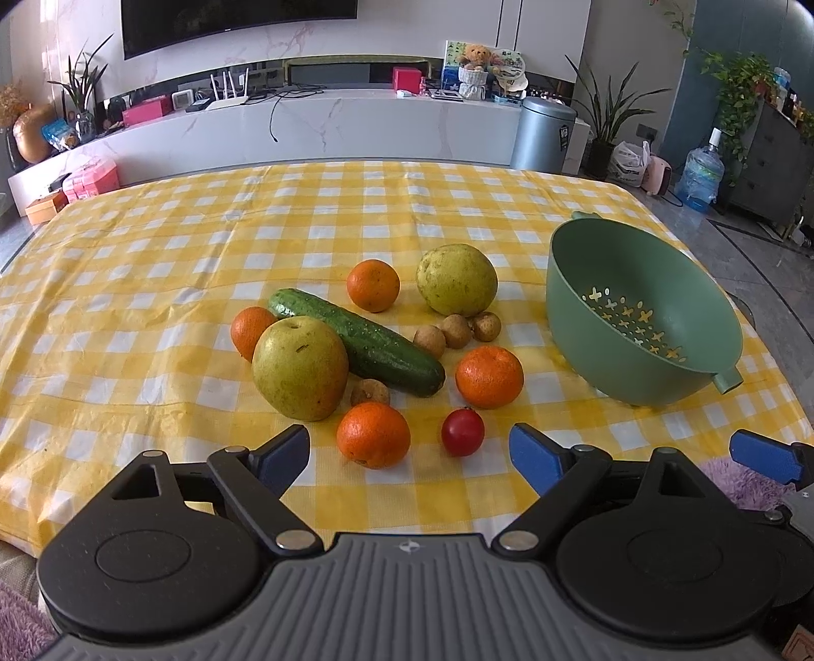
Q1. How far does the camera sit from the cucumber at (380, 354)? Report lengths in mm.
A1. Around 253 mm

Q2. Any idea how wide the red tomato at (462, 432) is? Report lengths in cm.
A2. Around 2.7 cm

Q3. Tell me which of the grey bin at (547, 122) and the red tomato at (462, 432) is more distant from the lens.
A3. The grey bin

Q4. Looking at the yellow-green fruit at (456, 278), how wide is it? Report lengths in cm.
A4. Around 6.5 cm

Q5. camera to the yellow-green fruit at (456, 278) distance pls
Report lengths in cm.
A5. Around 28.6 cm

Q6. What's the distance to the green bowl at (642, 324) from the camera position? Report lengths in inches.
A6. Around 13.6 in

